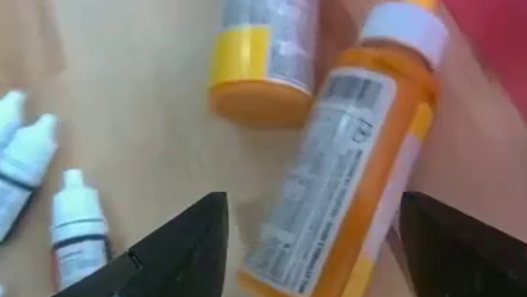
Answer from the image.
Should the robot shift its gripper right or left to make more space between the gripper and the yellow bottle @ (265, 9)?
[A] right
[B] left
A
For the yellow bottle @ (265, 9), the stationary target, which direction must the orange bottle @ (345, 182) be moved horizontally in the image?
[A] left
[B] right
A
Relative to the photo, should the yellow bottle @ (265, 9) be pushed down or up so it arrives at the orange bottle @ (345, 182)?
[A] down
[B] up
A
